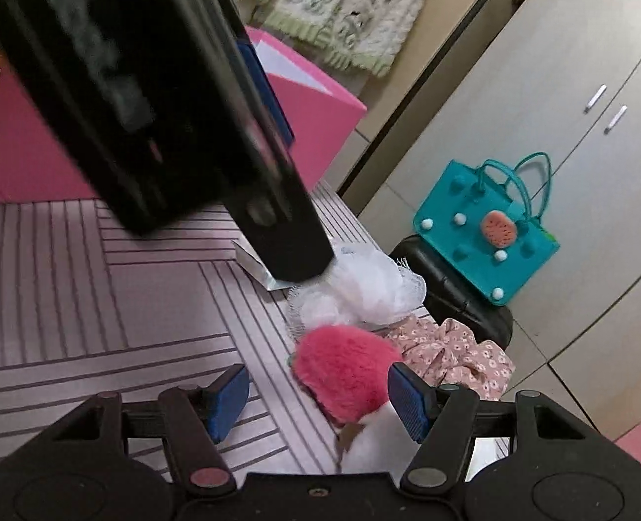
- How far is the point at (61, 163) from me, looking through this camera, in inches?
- 6.7 in
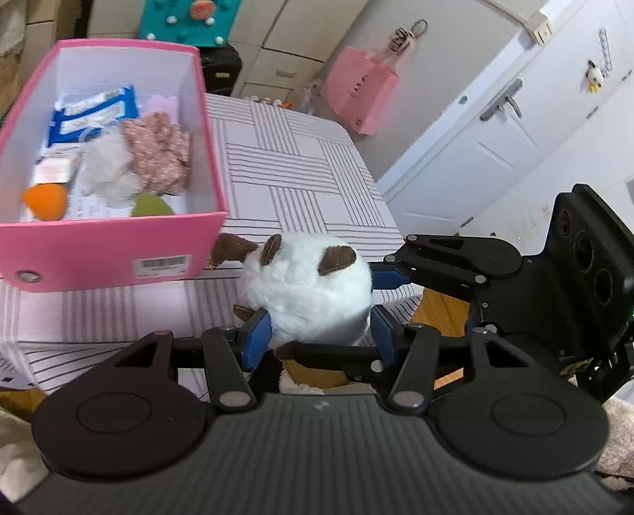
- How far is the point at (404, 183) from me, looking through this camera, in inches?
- 43.4 in
